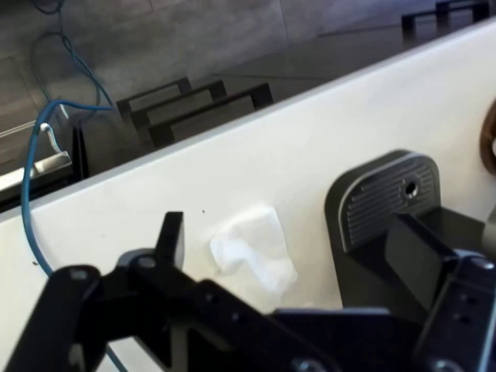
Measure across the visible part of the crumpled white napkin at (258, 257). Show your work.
True size ≈ 11.4 cm
Endpoints: (219, 271), (286, 248)
Apparent size = √((286 − 219)² + (271 − 248)²) = 71 px
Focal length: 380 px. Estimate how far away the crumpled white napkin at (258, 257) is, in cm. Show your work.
Depth = focal length × true size / apparent size = 380 × 11.4 / 71 = 61.0 cm
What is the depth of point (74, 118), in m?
1.188
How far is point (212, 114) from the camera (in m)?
0.758
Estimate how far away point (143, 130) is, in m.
0.784
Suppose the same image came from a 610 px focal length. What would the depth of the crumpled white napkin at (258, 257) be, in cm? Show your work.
Depth = focal length × true size / apparent size = 610 × 11.4 / 71 = 97.9 cm
